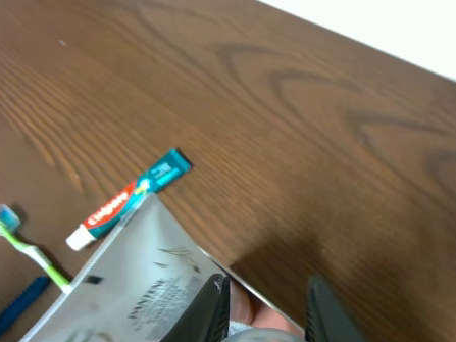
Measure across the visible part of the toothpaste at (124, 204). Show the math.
Physical span ≈ 14.6 cm
Endpoints: (73, 247), (183, 156)
Span in pixels = √((183 − 73)² + (247 − 156)²) = 143 px
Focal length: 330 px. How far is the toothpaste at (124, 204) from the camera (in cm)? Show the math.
Depth = focal length × physical span ÷ span in pixels = 330 × 14.6 ÷ 143 = 33.7 cm
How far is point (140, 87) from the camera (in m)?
0.43
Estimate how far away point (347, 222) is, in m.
0.32
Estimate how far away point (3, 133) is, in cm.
43.9
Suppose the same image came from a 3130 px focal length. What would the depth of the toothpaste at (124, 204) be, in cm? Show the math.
Depth = focal length × physical span ÷ span in pixels = 3130 × 14.6 ÷ 143 = 319.6 cm
